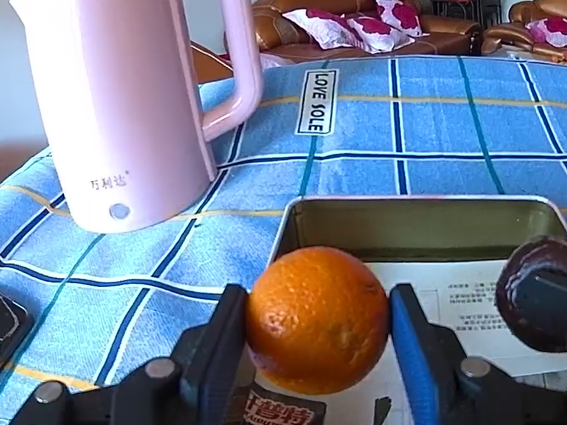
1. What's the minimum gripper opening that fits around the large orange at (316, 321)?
roughly 1.6 inches
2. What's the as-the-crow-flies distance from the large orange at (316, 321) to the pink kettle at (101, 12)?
roughly 9.4 inches
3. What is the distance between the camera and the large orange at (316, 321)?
roughly 3.9 inches
